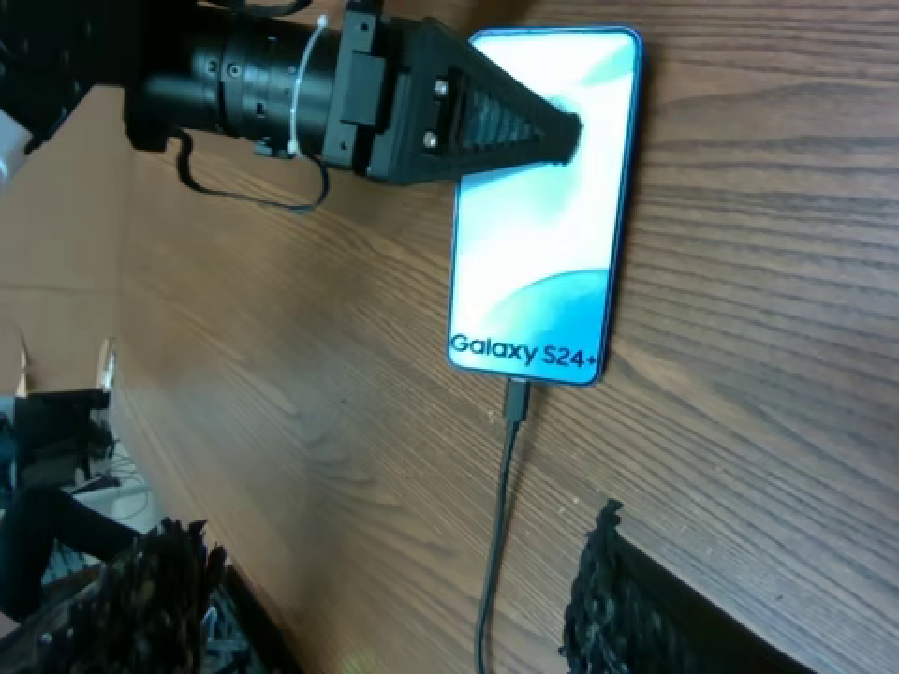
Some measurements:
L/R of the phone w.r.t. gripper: right
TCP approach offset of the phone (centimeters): 21.6
